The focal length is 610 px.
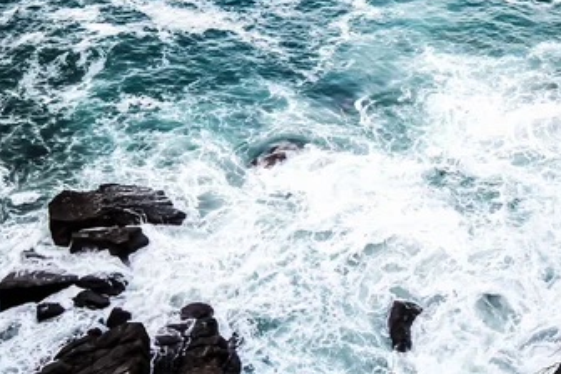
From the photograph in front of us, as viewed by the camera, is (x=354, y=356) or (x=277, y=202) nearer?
(x=354, y=356)

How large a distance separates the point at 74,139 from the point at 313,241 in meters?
11.6

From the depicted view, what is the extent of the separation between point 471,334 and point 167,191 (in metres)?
12.7

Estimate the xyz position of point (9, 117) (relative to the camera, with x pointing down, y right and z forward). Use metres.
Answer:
(-3.06, -11.71, 28.00)

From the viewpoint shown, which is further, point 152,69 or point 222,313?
point 152,69

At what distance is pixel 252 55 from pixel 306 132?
6.89 metres

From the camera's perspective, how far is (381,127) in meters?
26.3

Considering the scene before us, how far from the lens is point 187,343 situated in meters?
18.7

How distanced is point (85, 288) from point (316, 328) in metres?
7.66

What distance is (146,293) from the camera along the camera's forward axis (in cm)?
2077

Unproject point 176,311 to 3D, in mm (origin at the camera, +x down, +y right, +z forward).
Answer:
(3952, -3257, 20044)

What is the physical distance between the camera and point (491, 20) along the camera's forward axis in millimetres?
31451

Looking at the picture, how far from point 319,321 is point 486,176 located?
9.12m

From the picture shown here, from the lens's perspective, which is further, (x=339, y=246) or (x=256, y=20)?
(x=256, y=20)

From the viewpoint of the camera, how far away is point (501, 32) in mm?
30574

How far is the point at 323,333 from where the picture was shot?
19246 millimetres

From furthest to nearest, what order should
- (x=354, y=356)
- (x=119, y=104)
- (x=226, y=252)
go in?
(x=119, y=104) > (x=226, y=252) > (x=354, y=356)

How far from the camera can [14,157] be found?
26.2 meters

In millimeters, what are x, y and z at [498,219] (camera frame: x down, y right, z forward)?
(1207, 7990, 21497)

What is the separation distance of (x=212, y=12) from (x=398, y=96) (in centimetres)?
1250

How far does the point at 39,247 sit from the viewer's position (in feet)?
73.3

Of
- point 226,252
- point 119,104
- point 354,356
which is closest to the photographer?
point 354,356

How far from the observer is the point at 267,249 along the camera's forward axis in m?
21.9
